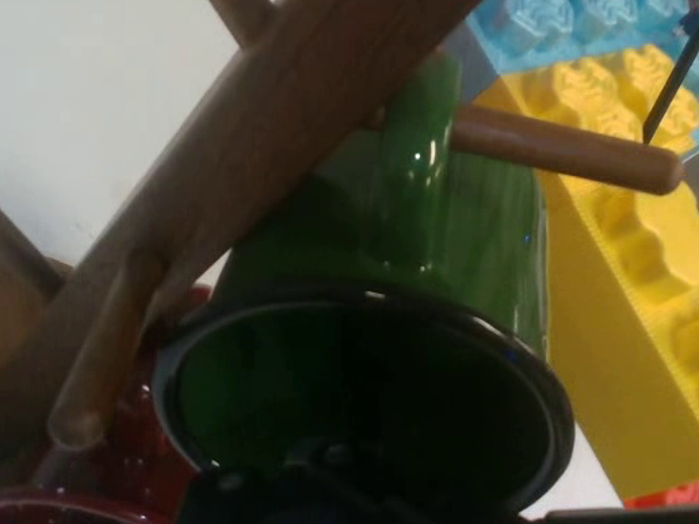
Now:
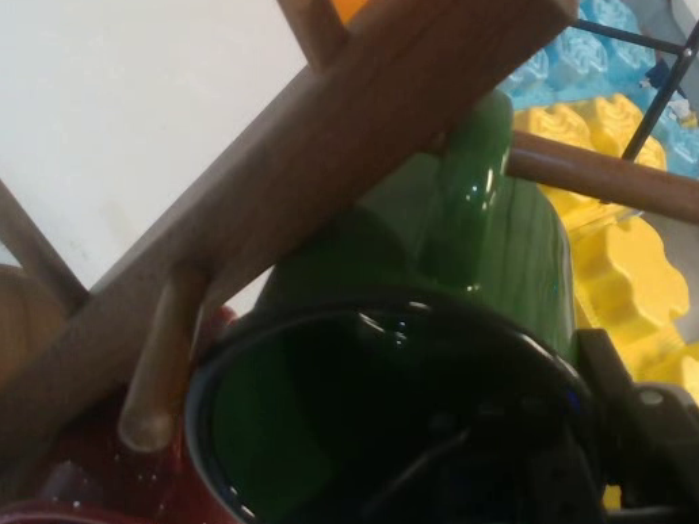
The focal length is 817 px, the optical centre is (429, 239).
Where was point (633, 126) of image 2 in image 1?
[663, 78]
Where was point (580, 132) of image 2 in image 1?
[607, 86]
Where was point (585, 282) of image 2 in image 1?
[613, 242]
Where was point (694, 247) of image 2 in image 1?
out of view
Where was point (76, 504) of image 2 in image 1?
[60, 491]
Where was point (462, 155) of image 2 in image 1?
[397, 133]
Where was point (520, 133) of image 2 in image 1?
[467, 105]
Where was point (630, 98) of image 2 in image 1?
[662, 48]
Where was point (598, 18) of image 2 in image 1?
out of view
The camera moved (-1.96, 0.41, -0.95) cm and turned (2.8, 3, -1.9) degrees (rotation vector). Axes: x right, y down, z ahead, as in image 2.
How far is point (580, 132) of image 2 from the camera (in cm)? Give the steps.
In image 1: (607, 86)
Lens distortion: small
With the camera's turn undone = (607, 86) rotated by (-2.8, -3, 1.9) degrees = (566, 133)
Disparity in x = 566 - 580 = -14 px
Pixels from centre = 566 - 429 = 137 px
Depth = (focal length * move right - pixels from centre * move ahead) / disparity = (817 * (-1.96) - 137 * (-0.95)) / (-14) = (-1601.32 - (-130.15)) / (-14) = -1471.17 / (-14) = 105.1 cm
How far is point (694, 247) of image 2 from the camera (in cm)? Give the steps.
In image 1: out of view, so can't triangulate
Estimated depth ~ 249.0 cm
